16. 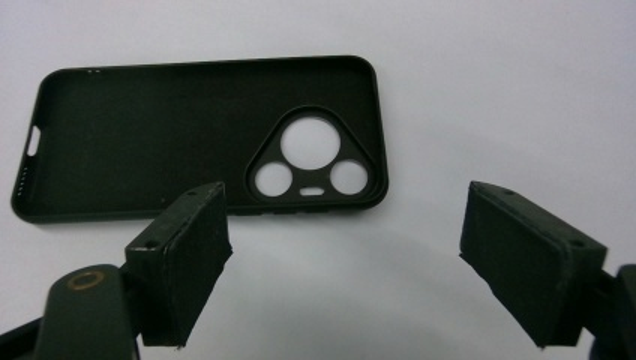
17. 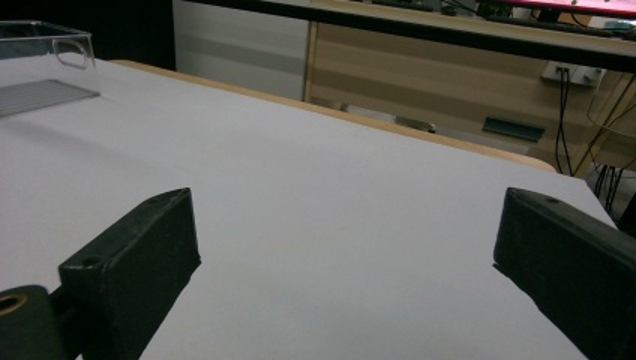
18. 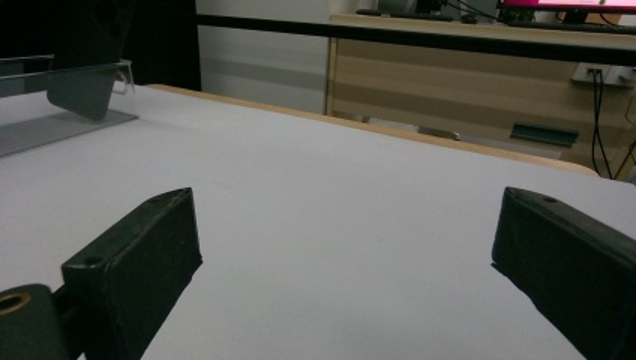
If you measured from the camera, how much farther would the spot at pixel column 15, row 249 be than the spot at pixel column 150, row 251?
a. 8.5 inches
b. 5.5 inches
b. 5.5 inches
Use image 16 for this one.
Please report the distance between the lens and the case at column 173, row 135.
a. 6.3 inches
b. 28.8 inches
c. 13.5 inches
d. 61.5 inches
a. 6.3 inches
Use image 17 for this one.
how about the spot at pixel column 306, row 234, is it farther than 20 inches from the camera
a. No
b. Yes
a. No
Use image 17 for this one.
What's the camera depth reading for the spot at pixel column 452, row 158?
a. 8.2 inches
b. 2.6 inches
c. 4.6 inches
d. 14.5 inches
d. 14.5 inches
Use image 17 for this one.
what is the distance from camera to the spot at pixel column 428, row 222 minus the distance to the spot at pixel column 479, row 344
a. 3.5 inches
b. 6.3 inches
a. 3.5 inches
